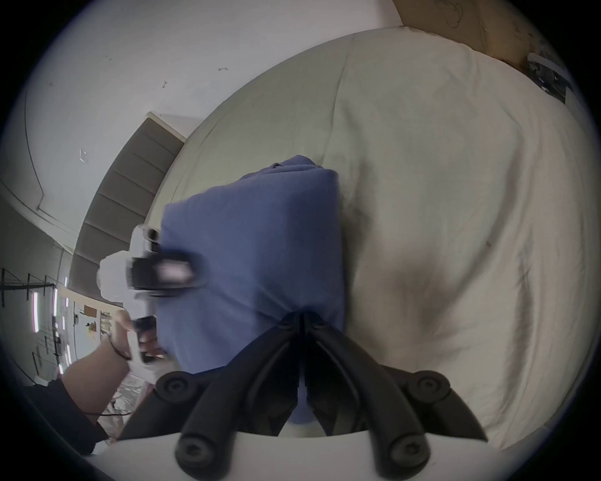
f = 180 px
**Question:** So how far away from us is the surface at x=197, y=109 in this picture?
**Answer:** 31.3 inches

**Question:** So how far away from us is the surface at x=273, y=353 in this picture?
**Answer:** 2.6 inches

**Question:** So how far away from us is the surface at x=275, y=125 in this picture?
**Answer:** 9.5 inches

